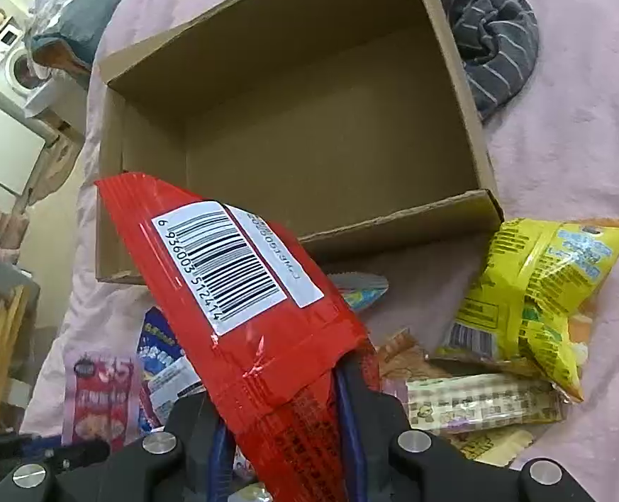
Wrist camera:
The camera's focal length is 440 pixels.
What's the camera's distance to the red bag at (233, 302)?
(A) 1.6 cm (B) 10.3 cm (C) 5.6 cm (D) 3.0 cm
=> (B) 10.3 cm
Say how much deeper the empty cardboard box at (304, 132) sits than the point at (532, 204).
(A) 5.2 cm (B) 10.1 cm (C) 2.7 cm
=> (B) 10.1 cm
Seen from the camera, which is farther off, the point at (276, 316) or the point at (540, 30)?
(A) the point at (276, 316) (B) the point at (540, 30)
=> (B) the point at (540, 30)
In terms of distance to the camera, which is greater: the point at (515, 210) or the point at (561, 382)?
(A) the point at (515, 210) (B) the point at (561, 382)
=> (A) the point at (515, 210)
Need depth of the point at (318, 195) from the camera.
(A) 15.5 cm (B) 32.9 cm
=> (B) 32.9 cm
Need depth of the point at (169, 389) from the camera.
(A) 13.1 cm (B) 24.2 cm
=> (B) 24.2 cm
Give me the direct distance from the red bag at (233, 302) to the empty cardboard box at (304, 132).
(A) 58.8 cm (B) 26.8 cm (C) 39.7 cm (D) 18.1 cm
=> (B) 26.8 cm
